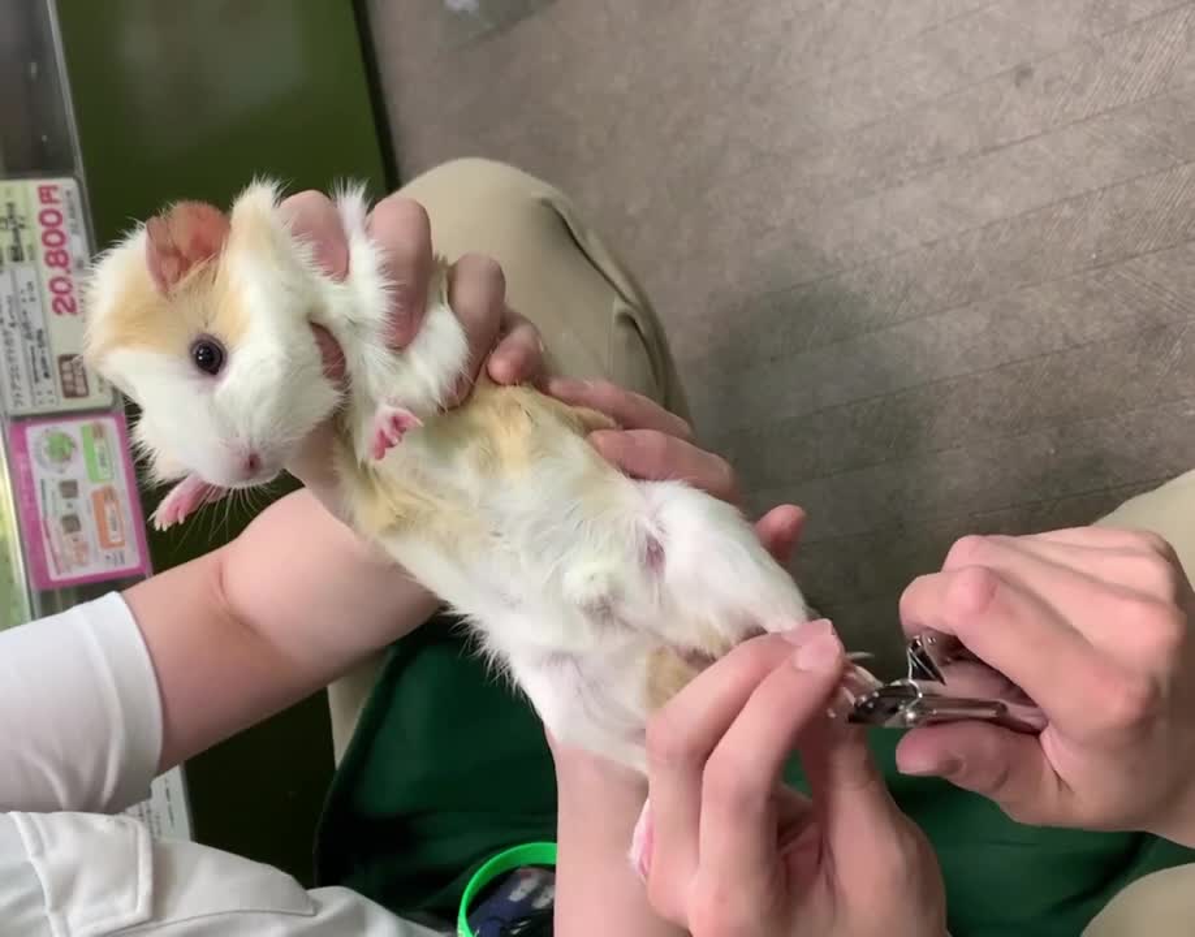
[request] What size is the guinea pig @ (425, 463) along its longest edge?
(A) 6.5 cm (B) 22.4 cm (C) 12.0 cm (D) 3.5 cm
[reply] (B) 22.4 cm
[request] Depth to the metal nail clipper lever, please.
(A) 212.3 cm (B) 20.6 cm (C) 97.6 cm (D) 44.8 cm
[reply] (D) 44.8 cm
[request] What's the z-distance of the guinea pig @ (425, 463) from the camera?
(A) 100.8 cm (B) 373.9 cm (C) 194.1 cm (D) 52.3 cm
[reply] (D) 52.3 cm
